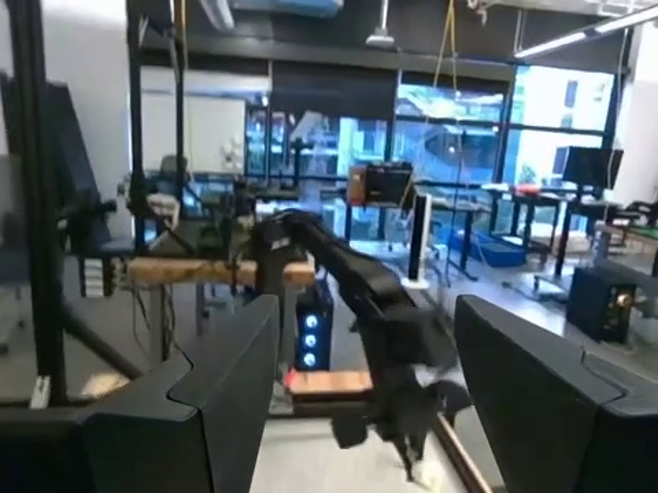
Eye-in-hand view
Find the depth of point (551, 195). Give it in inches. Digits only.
175.2
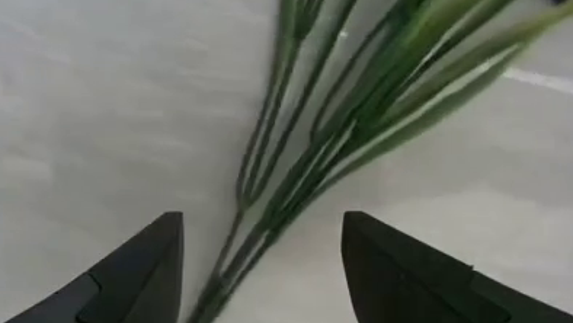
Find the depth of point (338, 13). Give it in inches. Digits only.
6.0
